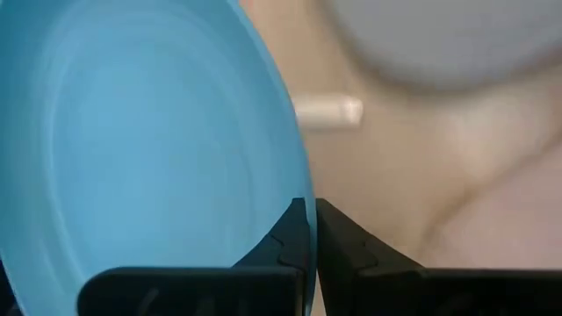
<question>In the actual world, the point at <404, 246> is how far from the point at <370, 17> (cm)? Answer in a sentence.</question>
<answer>I get 15.6 cm.</answer>
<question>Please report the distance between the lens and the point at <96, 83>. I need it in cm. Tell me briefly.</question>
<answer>Somewhere near 15.3 cm.</answer>
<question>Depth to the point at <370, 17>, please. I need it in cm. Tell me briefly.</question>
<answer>About 19.9 cm from the camera.</answer>
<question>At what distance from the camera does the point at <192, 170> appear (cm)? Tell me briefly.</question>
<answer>About 13.8 cm.</answer>
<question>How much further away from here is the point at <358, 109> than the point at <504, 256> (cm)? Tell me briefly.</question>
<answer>Around 4.0 cm, I think.</answer>
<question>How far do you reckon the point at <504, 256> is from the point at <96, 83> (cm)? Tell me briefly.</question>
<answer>~24.2 cm</answer>
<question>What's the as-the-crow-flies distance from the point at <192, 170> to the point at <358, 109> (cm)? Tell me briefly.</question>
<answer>Best guess: 11.9 cm.</answer>
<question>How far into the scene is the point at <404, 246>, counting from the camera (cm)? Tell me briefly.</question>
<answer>Roughly 17.7 cm from the viewpoint.</answer>
